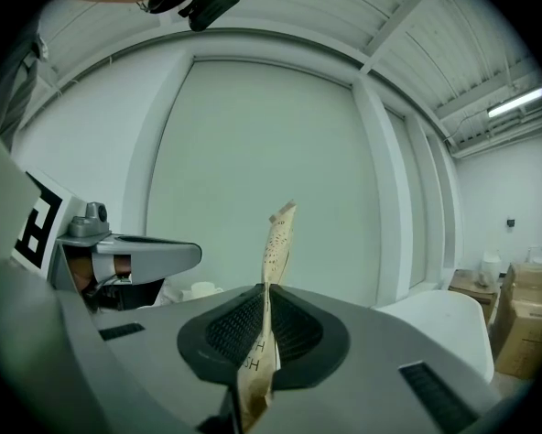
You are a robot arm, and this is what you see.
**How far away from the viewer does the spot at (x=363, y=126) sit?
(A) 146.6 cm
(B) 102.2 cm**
B

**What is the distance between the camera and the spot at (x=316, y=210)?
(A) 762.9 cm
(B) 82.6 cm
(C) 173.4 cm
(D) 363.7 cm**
B

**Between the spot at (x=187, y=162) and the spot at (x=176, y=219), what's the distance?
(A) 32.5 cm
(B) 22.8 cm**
A

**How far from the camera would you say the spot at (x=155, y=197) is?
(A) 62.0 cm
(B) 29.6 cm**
A

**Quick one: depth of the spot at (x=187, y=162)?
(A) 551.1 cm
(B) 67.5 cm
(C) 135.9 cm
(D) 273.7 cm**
B

